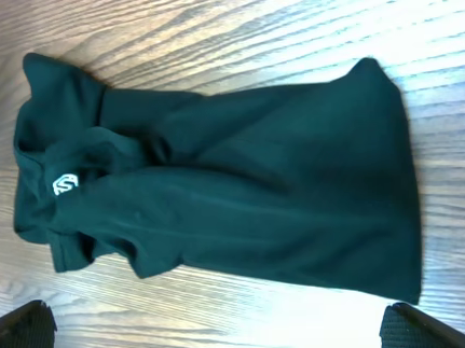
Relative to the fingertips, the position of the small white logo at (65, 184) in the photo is higher.
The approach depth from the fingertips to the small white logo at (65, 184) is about 184 mm.
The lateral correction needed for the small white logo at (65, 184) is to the left.
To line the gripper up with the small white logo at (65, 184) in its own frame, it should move 123 mm to the left and 39 mm down.
